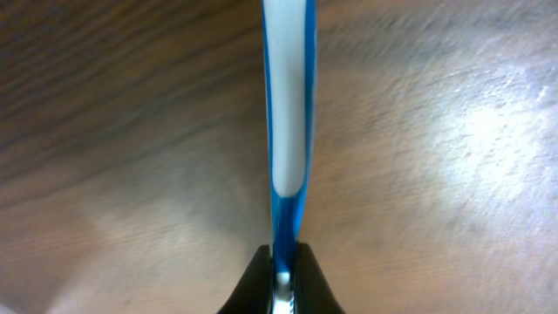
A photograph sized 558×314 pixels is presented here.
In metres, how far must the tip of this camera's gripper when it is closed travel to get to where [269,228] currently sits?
0.011

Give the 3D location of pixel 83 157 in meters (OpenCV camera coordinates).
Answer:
(-0.061, 0.000, 0.088)

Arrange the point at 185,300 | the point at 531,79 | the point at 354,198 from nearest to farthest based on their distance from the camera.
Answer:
the point at 531,79
the point at 354,198
the point at 185,300

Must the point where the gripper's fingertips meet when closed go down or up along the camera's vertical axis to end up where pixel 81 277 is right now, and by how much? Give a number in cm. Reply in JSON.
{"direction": "down", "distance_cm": 2.2}

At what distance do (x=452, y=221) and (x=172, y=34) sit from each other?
0.093 meters

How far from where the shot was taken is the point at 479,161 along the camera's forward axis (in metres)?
0.073

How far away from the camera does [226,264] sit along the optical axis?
0.111m

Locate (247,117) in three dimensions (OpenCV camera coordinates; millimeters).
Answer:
(-8, -10, 73)

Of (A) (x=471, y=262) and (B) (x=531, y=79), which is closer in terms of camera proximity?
(B) (x=531, y=79)

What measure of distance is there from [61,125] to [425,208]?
11.0 centimetres

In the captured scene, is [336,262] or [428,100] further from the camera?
[336,262]

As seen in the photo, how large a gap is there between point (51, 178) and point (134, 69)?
0.188 feet

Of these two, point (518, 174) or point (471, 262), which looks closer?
point (518, 174)

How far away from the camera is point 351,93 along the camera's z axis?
0.219 feet

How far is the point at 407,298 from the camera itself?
11.0 centimetres

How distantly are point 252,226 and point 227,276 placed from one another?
0.034m

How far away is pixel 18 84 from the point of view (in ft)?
0.249

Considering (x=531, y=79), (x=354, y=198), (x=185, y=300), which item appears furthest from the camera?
(x=185, y=300)

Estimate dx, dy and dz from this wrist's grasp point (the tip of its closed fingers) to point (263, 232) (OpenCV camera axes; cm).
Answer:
(-0.4, -0.8, 0.3)

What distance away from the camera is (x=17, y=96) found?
78 mm

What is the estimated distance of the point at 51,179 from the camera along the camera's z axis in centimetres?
9.6

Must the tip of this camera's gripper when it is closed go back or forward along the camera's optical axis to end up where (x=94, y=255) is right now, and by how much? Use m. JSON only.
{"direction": "forward", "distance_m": 0.024}

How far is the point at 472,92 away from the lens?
63 millimetres

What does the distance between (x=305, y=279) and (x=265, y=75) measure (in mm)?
50

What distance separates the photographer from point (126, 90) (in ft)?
0.240

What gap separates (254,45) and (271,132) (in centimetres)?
2.1

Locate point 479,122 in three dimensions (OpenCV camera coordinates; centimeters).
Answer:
(4.8, -0.8, 6.7)
